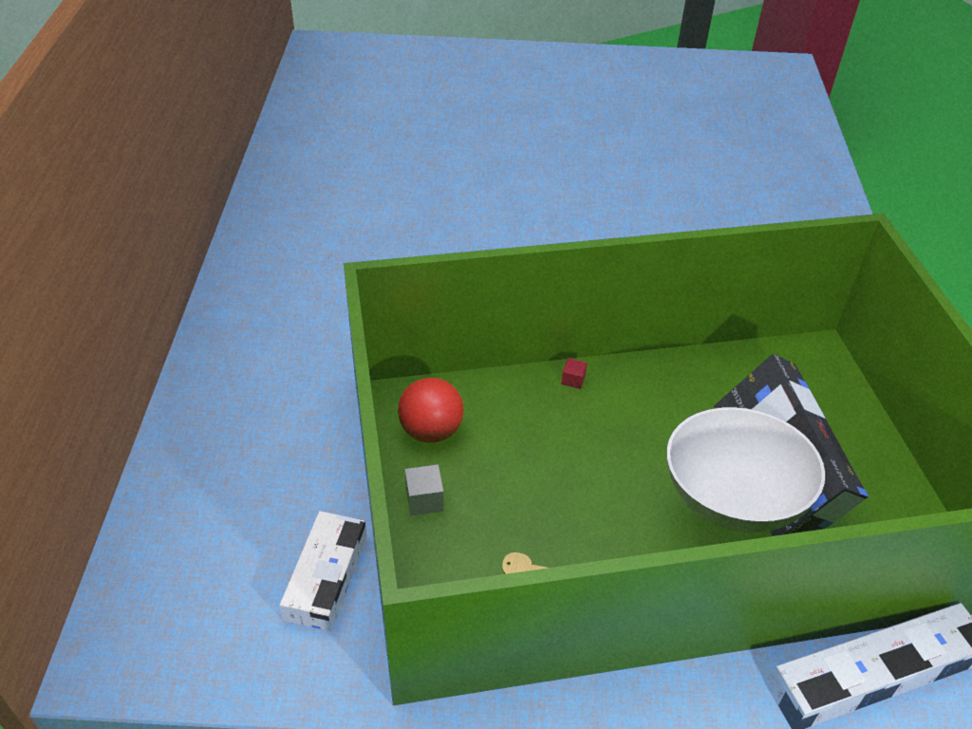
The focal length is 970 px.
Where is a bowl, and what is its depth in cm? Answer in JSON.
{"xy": [744, 469], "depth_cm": 97.8}
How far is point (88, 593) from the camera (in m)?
0.92
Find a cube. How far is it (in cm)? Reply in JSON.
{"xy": [573, 373], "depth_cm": 109.7}
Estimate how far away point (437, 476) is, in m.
0.98
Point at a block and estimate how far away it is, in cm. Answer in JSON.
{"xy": [424, 490], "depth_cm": 96.5}
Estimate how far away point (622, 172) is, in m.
1.42
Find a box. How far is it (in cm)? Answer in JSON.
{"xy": [324, 571], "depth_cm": 90.6}
